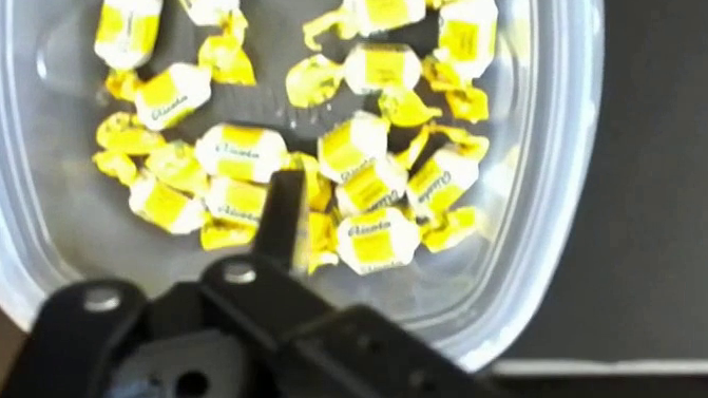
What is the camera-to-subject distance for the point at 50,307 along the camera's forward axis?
10.9 centimetres

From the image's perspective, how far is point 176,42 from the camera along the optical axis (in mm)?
258

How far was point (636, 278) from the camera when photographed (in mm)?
264

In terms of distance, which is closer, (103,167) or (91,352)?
(91,352)

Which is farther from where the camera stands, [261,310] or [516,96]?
[516,96]

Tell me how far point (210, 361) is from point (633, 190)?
7.12 inches

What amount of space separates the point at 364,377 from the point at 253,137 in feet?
0.597

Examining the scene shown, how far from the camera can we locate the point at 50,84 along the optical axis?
25.5 cm

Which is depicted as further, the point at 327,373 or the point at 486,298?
the point at 486,298

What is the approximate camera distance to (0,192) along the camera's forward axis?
0.229 meters

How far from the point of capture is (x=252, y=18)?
0.837 feet

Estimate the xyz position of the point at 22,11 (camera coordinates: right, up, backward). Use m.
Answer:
(-0.103, 0.059, -0.240)

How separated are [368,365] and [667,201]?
0.194 m

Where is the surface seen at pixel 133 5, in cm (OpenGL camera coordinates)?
(-7.2, 6.3, -24.9)

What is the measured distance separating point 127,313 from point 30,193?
0.155 m

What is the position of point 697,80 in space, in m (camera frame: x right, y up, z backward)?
(0.109, 0.037, -0.240)

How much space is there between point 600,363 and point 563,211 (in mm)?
68

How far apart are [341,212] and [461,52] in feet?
0.221

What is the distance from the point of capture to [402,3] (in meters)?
0.241

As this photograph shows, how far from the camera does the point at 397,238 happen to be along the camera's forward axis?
0.263 m

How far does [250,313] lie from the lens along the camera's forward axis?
10.9 centimetres
